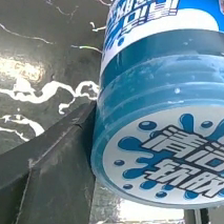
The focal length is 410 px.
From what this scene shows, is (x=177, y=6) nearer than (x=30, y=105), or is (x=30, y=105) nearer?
(x=177, y=6)

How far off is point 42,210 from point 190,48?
5.9cm

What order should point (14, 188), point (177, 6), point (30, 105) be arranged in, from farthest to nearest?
point (30, 105) > point (177, 6) > point (14, 188)

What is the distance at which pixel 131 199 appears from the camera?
0.490ft

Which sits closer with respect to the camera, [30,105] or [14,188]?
[14,188]

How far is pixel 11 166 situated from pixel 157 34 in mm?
59

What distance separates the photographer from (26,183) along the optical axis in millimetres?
88

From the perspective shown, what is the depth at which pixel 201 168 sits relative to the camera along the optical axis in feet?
0.435

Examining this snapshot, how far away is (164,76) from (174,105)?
1.1 centimetres

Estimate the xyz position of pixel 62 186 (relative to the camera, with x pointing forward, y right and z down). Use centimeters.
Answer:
(10.8, -1.1, 1.8)

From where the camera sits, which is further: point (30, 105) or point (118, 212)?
point (118, 212)

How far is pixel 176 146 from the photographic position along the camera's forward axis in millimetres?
124

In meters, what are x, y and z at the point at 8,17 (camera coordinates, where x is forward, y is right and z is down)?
(0.405, -0.096, -0.090)

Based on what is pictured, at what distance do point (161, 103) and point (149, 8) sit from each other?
4.2 cm

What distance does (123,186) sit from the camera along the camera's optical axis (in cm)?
14.2

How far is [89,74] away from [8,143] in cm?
11.7

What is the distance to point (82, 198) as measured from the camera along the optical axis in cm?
12.5

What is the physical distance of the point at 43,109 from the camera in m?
0.404

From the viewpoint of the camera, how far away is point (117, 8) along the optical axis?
15.6 cm

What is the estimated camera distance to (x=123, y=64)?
129mm

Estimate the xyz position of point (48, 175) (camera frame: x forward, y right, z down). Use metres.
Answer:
(0.099, -0.013, 0.014)

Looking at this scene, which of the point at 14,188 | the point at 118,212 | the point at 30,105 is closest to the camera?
the point at 14,188

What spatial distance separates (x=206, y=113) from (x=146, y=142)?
0.070 feet
